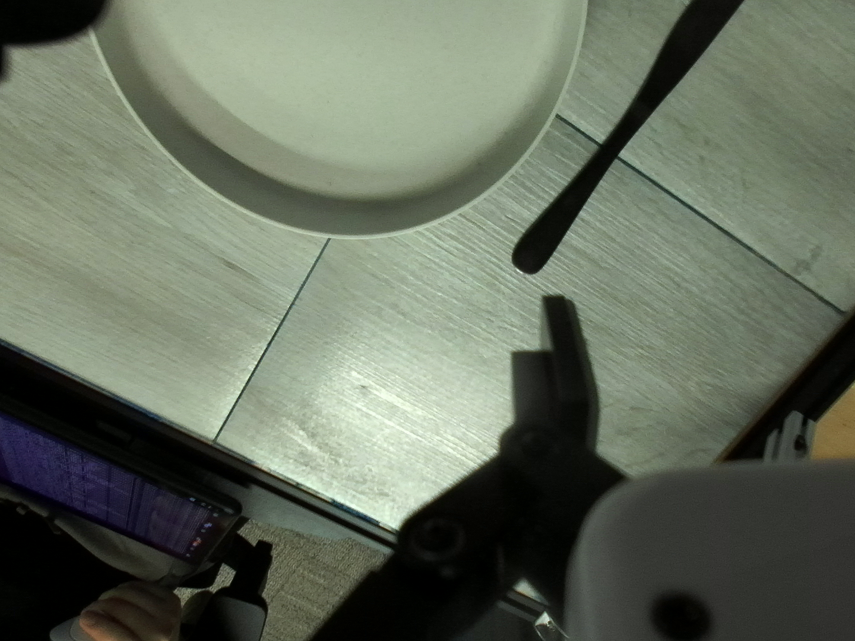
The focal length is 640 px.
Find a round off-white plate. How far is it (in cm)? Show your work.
Pixel: (351, 112)
Opposite edges: (138, 118), (551, 118)
Size in pixels = 551 − 138 = 413 px
True size ≈ 22.2 cm
Depth = focal length × true size / size in pixels = 640 × 22.2 / 413 = 34.4 cm
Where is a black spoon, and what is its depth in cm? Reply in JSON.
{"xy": [680, 61], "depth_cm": 35.6}
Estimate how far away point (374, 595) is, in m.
0.09
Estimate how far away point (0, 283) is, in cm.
40.1
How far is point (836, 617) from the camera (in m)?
0.07
